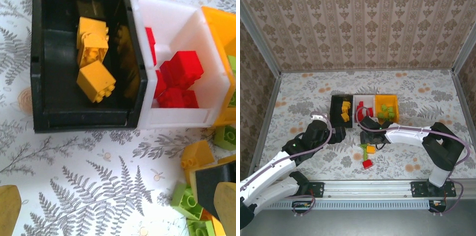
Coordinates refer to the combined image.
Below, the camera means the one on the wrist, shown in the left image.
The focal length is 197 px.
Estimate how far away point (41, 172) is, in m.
0.22
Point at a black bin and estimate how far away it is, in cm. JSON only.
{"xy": [56, 90], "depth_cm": 26.1}
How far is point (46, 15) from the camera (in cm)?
26.4
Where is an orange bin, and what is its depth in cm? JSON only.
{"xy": [232, 40], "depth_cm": 36.2}
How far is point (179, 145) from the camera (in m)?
0.29
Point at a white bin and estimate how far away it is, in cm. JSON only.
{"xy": [177, 118], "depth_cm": 25.8}
